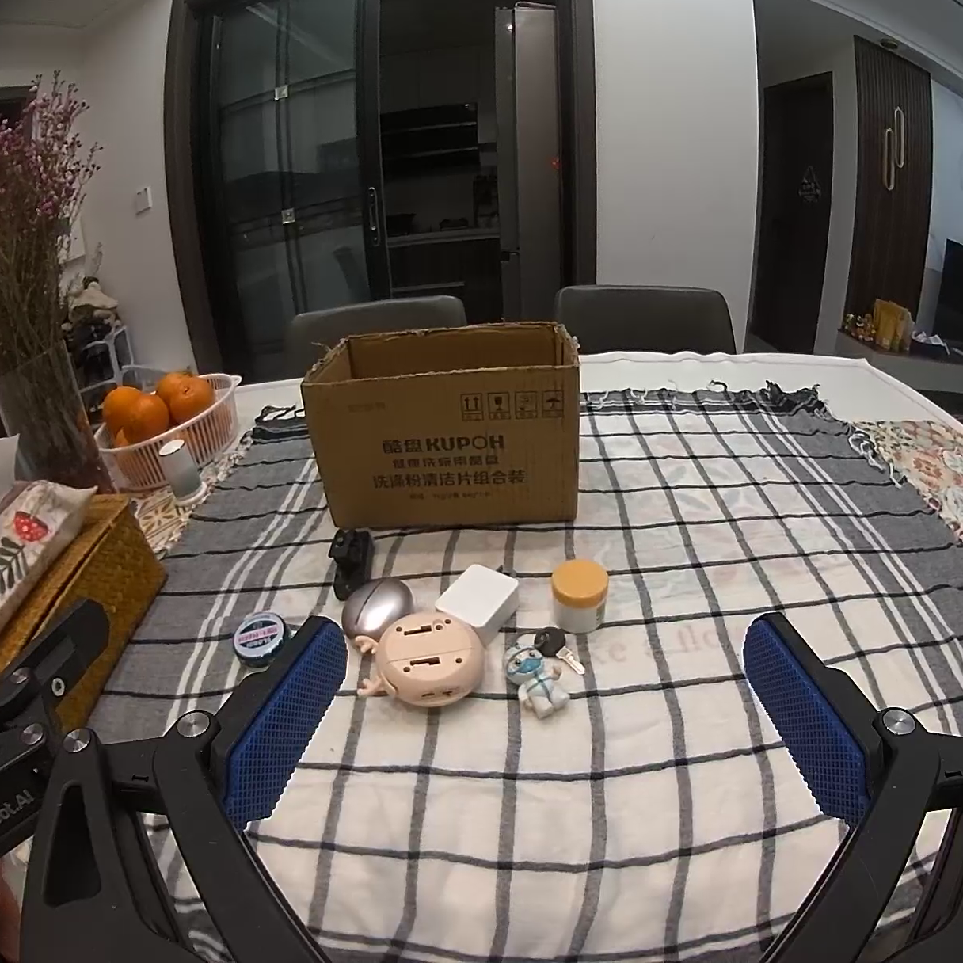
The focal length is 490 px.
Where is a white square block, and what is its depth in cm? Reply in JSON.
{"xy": [479, 603], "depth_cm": 33.7}
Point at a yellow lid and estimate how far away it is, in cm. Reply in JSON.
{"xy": [579, 595], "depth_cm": 32.2}
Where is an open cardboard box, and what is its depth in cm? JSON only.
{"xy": [448, 440], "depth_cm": 39.2}
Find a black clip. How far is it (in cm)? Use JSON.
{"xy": [351, 559], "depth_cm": 36.7}
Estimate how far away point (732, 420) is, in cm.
63.0
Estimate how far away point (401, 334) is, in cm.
48.3
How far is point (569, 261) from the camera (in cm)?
161.8
